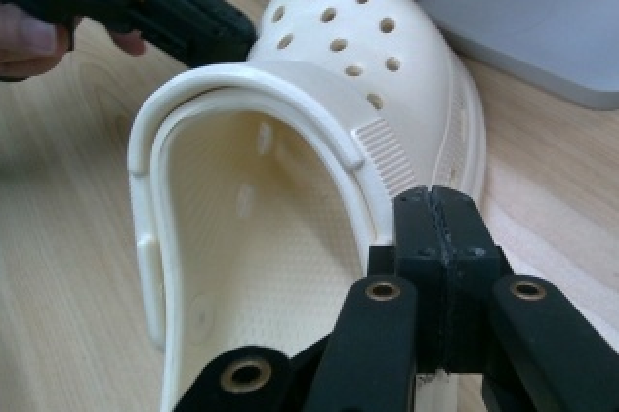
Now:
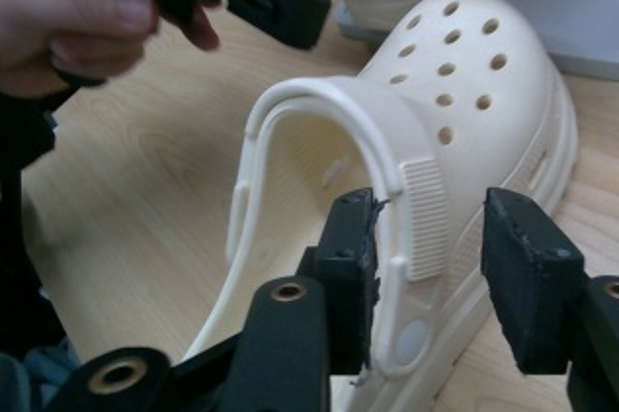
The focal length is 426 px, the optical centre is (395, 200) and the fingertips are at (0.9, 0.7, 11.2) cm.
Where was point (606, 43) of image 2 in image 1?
[585, 66]
